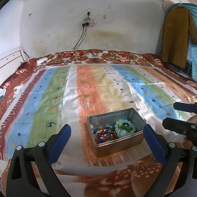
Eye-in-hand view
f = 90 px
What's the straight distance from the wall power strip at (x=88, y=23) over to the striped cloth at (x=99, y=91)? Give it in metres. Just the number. 0.91
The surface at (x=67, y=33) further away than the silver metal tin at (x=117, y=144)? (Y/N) Y
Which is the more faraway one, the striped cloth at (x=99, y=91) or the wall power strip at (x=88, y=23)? wall power strip
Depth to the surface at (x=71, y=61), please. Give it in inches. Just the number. 35
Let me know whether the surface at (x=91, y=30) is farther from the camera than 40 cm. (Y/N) Y
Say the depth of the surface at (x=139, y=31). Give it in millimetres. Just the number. 977
